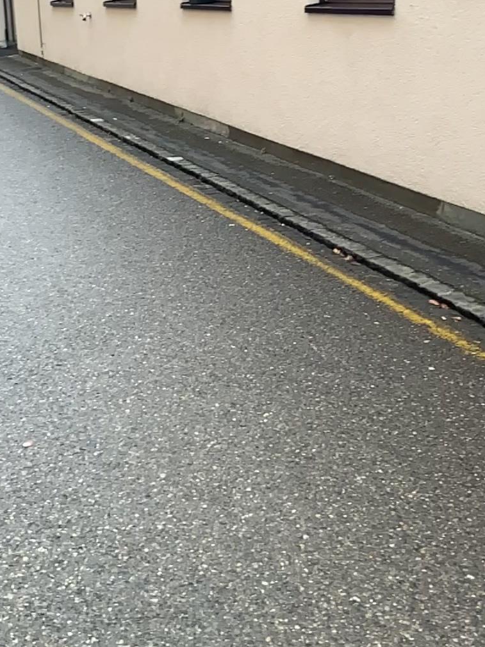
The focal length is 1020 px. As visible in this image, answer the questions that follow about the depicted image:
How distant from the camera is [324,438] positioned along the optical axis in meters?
3.52

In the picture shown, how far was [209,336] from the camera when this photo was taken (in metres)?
4.40

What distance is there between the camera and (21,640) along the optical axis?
95.8 inches

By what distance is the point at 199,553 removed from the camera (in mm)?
2812

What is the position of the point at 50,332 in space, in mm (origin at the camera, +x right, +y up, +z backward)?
(-828, -39, -4382)

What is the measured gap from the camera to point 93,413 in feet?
11.9

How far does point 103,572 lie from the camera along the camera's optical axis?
2.71 meters

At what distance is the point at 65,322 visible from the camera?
4.50 metres

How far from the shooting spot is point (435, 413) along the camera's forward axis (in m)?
3.75

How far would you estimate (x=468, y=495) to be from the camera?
317 cm

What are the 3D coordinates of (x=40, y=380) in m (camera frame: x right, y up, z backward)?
(-0.77, -0.22, -3.90)

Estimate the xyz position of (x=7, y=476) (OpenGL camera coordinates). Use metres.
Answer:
(-0.73, -0.48, -3.18)
